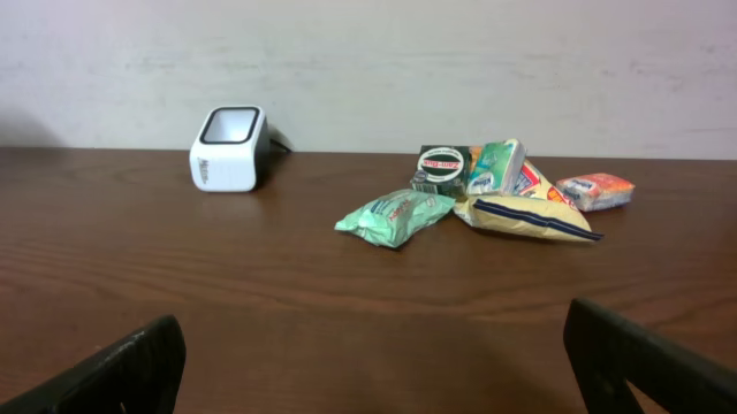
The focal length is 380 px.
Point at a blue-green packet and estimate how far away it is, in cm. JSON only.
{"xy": [403, 212], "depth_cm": 40.3}
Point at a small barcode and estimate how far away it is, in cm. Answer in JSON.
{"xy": [428, 189], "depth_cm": 44.0}
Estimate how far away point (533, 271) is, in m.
0.361
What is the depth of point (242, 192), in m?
0.513
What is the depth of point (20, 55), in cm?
59.9
